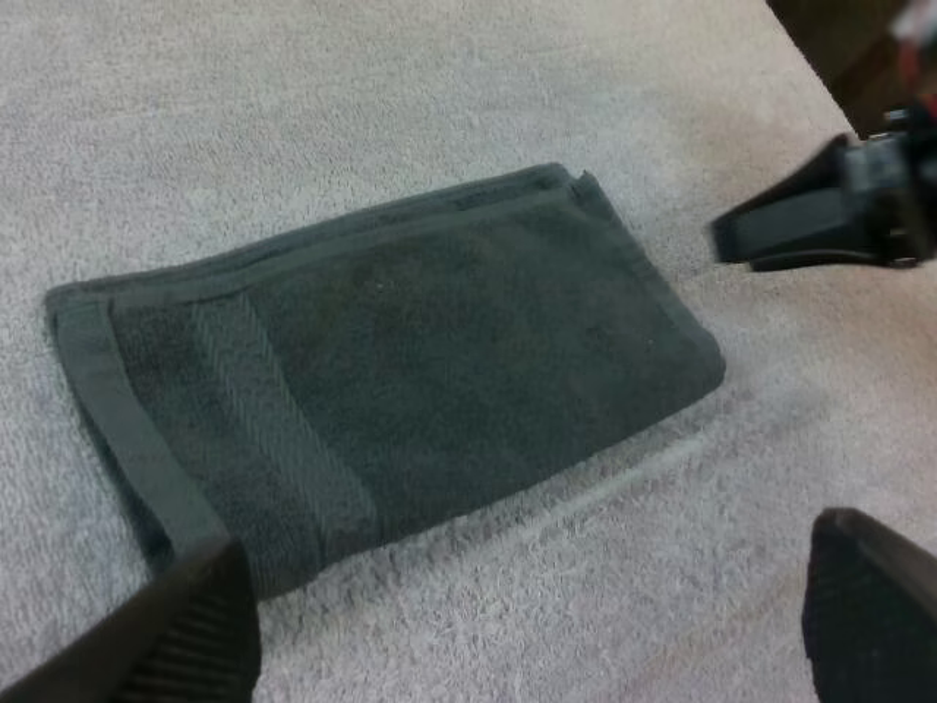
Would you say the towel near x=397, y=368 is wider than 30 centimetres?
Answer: no
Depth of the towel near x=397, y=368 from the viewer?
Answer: 38.5 centimetres
